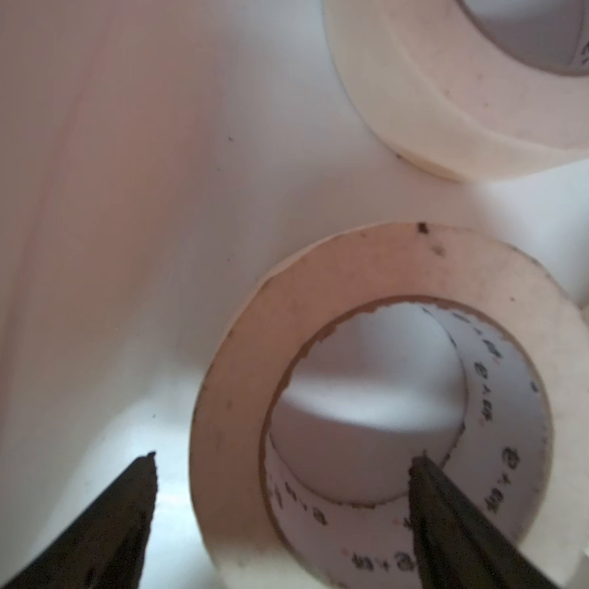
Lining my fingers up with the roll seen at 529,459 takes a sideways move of 8.0 centimetres to the right.
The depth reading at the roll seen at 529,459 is 10.4 centimetres.
